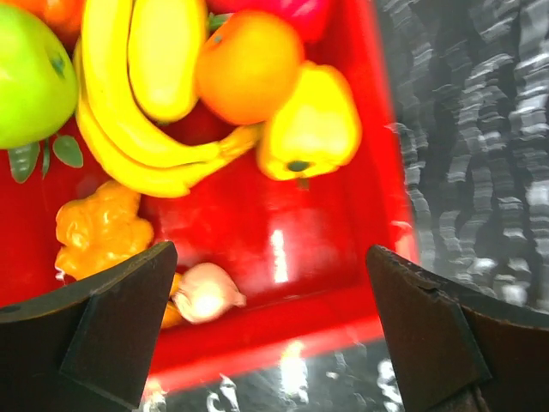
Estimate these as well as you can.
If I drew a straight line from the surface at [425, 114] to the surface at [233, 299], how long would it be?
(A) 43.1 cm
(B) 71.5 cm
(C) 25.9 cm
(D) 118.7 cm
C
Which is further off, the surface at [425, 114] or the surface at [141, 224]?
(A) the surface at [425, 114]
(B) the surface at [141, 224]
A
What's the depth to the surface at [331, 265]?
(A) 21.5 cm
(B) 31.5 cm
B
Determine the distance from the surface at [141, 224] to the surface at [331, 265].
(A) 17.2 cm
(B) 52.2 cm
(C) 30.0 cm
A
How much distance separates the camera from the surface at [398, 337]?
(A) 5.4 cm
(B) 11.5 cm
B
